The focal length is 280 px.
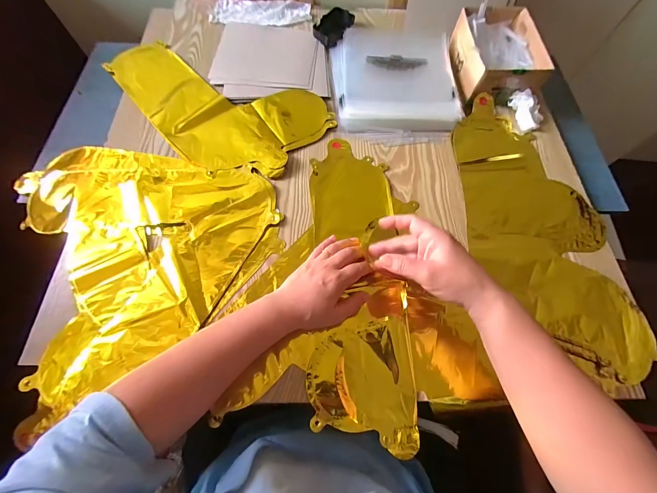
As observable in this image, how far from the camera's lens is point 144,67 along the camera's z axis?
1.838 ft

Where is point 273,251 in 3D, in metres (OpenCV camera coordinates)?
(-0.079, 0.007, 0.411)

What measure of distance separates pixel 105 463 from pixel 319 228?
32.7 cm

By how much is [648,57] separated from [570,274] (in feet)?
4.56

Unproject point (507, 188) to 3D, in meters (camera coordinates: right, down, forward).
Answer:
(0.296, -0.095, 0.468)

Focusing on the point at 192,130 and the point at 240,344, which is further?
the point at 192,130

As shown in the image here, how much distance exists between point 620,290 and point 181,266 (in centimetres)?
61.6

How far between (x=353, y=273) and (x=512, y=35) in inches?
23.77

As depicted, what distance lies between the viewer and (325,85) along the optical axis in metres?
0.55

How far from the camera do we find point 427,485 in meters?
0.42

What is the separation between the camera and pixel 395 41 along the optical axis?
1.937ft

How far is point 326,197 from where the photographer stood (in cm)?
45.3

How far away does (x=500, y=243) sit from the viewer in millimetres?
422

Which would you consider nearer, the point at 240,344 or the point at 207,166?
the point at 240,344

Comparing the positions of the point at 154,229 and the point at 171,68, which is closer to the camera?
the point at 154,229

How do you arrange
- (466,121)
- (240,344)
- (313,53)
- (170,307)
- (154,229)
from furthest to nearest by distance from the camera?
(313,53) → (466,121) → (154,229) → (170,307) → (240,344)

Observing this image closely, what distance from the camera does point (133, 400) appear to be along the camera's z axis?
0.24 metres

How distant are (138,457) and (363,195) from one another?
0.40 meters

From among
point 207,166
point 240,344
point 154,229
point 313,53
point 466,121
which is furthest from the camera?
point 313,53

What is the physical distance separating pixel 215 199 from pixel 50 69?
2.990 ft

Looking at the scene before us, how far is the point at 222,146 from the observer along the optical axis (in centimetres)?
48.1

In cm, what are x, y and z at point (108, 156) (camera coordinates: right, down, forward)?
(-36.4, -14.9, 46.8)

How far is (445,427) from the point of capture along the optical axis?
1.824ft
